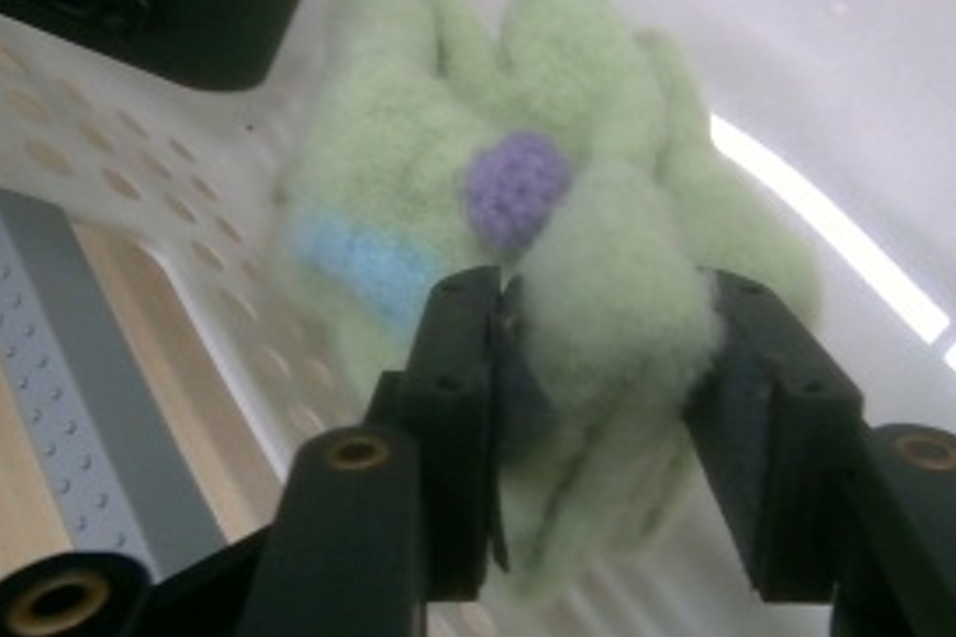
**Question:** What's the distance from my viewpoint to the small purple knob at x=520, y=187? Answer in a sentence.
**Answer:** The small purple knob at x=520, y=187 lies at roughly 9.6 cm from the camera.

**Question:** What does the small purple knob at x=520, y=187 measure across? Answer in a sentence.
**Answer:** A grasp on the small purple knob at x=520, y=187 requires a jaw opening of about 1.4 cm.

